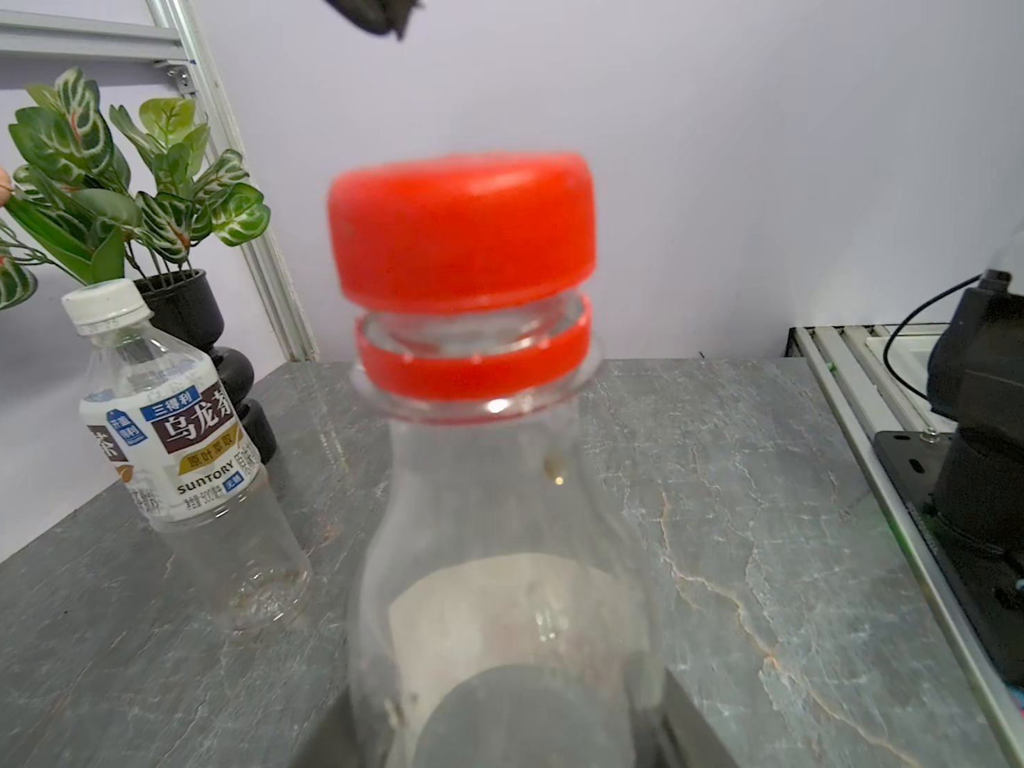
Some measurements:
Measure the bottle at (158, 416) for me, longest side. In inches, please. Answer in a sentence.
That's around 8.4 inches.

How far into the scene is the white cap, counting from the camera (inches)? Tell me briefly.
Somewhere near 8.8 inches.

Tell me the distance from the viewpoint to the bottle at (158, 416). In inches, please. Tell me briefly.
9.2 inches.

